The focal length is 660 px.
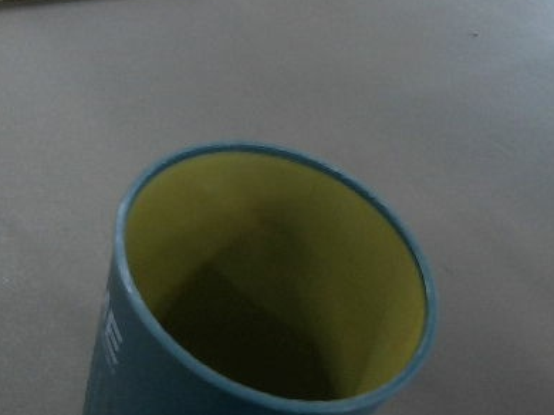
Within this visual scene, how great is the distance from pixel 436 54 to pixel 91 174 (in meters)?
0.299

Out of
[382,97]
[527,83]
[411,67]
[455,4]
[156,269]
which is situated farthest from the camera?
[455,4]

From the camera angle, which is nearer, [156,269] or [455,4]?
[156,269]

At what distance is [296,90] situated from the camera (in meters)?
0.402

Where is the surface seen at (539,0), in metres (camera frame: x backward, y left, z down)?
(-0.643, -0.247, -0.196)

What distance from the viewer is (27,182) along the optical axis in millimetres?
281

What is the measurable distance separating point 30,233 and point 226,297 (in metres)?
0.095

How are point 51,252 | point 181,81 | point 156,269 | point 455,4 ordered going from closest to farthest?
1. point 156,269
2. point 51,252
3. point 181,81
4. point 455,4

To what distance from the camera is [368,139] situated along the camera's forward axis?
1.269ft

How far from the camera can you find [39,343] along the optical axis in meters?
0.230

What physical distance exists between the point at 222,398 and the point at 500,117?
37.1 centimetres

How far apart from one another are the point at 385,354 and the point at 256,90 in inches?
9.34

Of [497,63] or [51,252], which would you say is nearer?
[51,252]

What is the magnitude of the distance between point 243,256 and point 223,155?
4.0cm

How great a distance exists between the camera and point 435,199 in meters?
0.366

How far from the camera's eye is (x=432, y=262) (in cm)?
32.7

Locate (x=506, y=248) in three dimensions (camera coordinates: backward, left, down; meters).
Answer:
(-0.354, -0.118, 0.021)

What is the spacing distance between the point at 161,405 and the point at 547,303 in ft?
0.798

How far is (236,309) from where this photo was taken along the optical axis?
0.224 meters

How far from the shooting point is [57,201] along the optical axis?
0.917 ft

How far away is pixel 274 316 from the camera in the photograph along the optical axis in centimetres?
22.2

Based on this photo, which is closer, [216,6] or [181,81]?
[181,81]

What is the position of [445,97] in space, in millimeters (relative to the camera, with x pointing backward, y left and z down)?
(-451, -112, -74)
